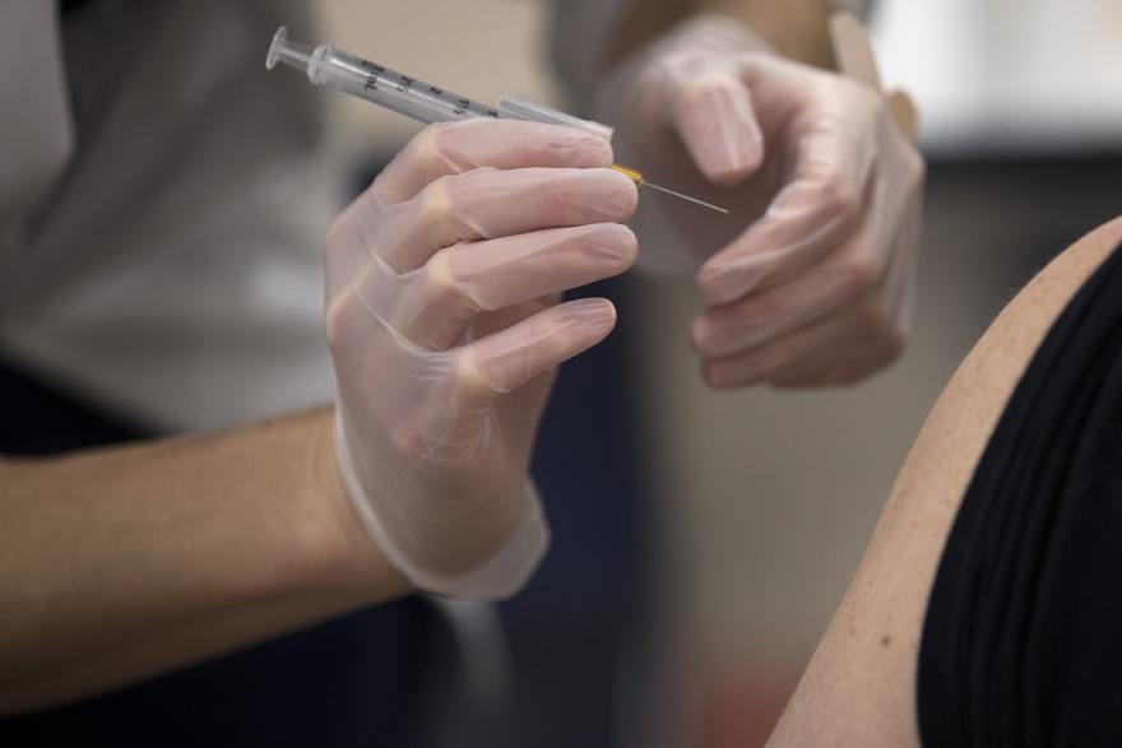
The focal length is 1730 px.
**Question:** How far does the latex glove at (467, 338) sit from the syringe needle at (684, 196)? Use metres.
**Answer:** roughly 0.072 m

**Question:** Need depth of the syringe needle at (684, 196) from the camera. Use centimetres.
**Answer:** roughly 48.0 cm

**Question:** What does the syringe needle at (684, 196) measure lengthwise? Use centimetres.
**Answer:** roughly 2.6 cm

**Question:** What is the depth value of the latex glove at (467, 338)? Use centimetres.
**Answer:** roughly 46.6 cm

